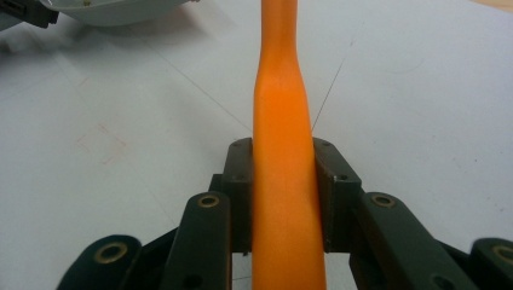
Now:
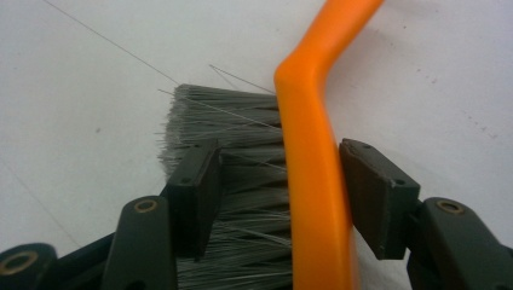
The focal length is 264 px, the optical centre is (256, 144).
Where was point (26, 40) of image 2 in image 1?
[176, 110]
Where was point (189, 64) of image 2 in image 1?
hidden
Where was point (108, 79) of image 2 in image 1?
hidden
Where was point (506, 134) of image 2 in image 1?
out of view
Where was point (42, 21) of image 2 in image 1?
[189, 97]
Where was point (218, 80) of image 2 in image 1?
hidden
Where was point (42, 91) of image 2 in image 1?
[189, 153]
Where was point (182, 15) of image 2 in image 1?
hidden
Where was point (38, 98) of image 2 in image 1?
[185, 158]
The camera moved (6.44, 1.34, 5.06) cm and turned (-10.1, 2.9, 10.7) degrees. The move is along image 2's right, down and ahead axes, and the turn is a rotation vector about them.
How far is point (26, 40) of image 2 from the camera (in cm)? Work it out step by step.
In image 1: (176, 110)
Lens distortion: small
Without the rotation = (176, 110) rotated by (10.1, -2.9, -10.7) degrees = (148, 78)
Shift in x = 148 - 26 = 122 px
Pixels from centre = 148 - 256 = -108 px
Depth = (focal length × move right - pixels from centre × move ahead) / shift = (264 × 6.44 - (-108) × 5.06) / 122 = (1700.16 - (-546.48)) / 122 = 2246.64 / 122 = 18.4 cm
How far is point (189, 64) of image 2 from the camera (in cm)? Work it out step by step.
In image 1: hidden, so can't triangulate
Depth ≈ 15.4 cm
